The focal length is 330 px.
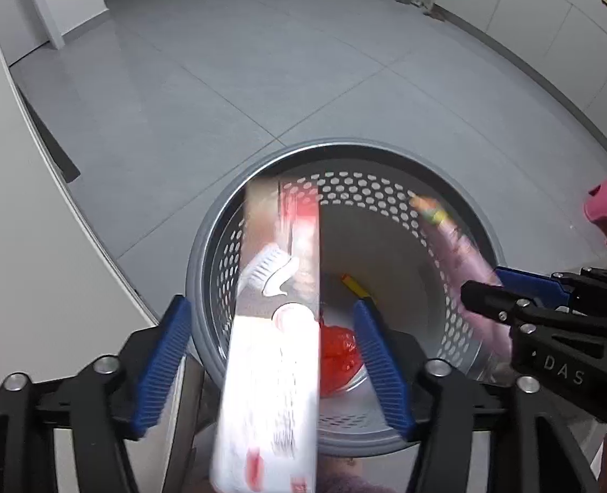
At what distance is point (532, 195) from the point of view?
1170mm

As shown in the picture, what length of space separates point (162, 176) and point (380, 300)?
95.0cm

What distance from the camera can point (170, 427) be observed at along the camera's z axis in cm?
16.7

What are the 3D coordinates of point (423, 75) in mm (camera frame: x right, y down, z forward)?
(620, -830, 1404)

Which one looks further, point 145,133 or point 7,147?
point 145,133

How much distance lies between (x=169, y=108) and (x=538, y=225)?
1.627m

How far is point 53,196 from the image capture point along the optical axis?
22.0 cm

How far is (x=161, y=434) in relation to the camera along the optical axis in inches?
6.62

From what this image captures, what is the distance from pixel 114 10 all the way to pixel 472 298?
2.656 meters

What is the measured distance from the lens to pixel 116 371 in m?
0.072

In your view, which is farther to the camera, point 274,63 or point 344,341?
point 274,63

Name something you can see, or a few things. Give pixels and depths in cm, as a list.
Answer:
- yellow stick (356, 286): 42.0 cm
- grey perforated bin (380, 186): 31.4 cm
- red crumpled wrapper (340, 353): 40.6 cm
- white table (5, 202): 21.3 cm

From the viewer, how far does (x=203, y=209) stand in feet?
3.413

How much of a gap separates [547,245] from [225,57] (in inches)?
66.03

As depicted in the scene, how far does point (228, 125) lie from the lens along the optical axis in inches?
46.75

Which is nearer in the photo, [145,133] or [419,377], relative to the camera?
[419,377]

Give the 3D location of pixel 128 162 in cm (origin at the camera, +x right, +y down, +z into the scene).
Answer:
(-66.2, -31.1, 109.4)

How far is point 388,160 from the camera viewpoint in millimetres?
286
